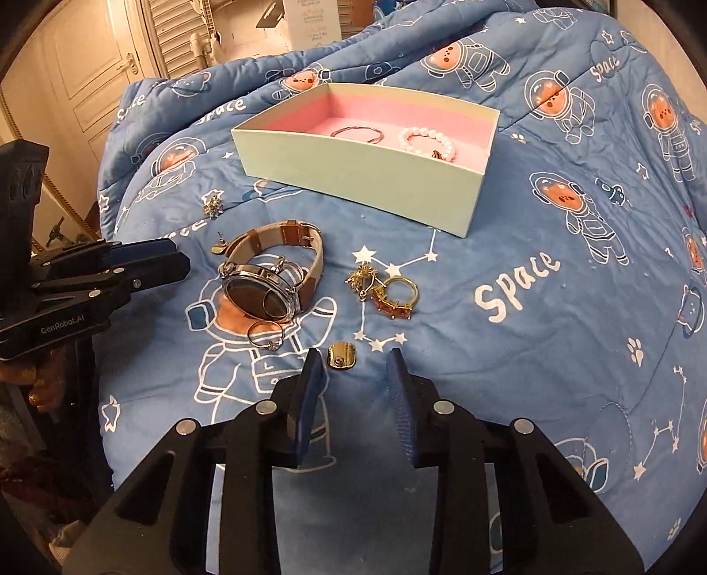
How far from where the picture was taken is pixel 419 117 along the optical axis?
0.24 m

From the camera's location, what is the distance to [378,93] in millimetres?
242

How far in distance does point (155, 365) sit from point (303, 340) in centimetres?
8.8

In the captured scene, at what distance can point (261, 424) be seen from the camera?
6.8 cm

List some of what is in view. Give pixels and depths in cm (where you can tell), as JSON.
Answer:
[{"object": "watch", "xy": [264, 288], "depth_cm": 12.4}, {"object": "blue space-print quilt", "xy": [552, 309], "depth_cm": 12.6}, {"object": "thin rose-gold bangle", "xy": [357, 132]}, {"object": "thin silver ring", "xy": [264, 334]}, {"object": "pale green box", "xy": [366, 176], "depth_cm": 16.4}, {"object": "flat gold stud earring", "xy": [341, 356], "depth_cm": 12.4}]

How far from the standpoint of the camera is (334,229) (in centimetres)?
17.3

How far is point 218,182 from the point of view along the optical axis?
0.717ft

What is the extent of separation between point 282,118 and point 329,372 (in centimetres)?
24.2

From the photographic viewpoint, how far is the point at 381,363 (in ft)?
0.40

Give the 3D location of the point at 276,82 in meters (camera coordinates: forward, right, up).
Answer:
(0.293, -0.108, 0.286)

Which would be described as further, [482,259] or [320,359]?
[482,259]

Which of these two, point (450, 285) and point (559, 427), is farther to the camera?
point (450, 285)

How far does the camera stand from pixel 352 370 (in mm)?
120

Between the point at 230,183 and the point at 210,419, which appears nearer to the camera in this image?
the point at 210,419

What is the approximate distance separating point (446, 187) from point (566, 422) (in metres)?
0.14

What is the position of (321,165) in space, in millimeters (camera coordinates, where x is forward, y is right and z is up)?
(174, -22, 83)

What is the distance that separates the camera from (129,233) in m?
0.19

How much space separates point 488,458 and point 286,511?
80mm
